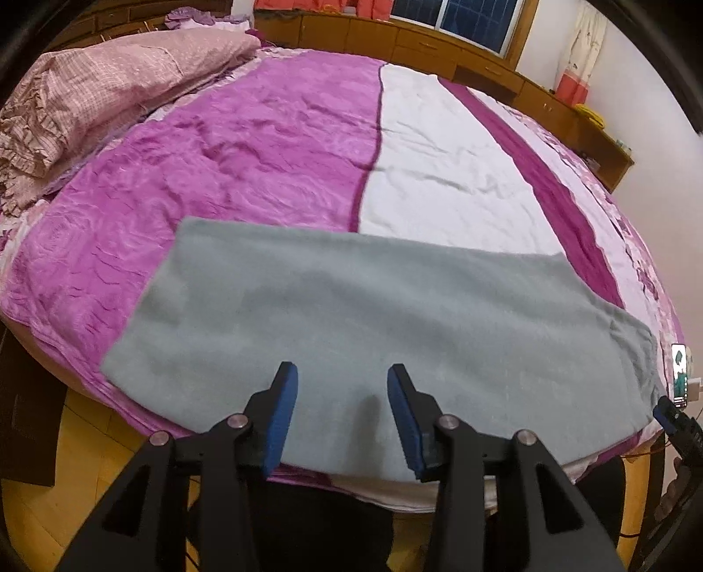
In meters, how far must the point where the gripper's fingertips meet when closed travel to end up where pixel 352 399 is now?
0.021

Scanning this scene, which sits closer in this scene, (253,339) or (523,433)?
(523,433)

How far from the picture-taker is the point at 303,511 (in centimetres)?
11.8

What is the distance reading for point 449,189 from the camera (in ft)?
0.946

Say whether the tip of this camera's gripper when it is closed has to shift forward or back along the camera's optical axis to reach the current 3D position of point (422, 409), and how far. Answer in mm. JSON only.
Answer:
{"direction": "back", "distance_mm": 47}

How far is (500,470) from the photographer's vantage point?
0.060 m

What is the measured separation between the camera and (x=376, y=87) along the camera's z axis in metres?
0.531

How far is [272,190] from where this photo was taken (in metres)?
0.220

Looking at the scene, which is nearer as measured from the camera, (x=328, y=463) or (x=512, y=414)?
(x=328, y=463)

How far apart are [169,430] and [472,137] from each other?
633mm

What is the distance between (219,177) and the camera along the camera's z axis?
0.753 feet

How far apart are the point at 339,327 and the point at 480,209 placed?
0.243m

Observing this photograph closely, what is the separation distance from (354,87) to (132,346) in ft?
2.218

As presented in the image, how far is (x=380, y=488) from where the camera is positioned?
0.136 meters

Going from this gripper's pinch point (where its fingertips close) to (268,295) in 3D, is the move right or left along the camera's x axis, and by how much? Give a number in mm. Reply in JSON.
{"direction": "left", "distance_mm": 43}

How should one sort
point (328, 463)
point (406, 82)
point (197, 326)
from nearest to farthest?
1. point (328, 463)
2. point (197, 326)
3. point (406, 82)

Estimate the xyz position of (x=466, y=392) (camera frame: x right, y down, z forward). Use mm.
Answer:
(80, 58, 148)

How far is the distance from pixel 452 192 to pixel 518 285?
14.7 centimetres

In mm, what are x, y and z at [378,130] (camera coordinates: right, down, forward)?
(61, -268, 364)

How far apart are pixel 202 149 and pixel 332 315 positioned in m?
0.274

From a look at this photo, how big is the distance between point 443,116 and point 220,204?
541 mm

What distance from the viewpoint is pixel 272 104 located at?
1.240 ft

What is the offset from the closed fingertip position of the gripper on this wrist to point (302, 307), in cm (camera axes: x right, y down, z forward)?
(-2.2, -3.0, 2.9)

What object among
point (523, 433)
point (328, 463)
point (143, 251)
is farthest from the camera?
point (143, 251)

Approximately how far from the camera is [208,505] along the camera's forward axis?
43 mm

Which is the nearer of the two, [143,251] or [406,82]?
[143,251]

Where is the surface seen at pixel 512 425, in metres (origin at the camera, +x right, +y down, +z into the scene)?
(0.117, 0.085, 0.139)
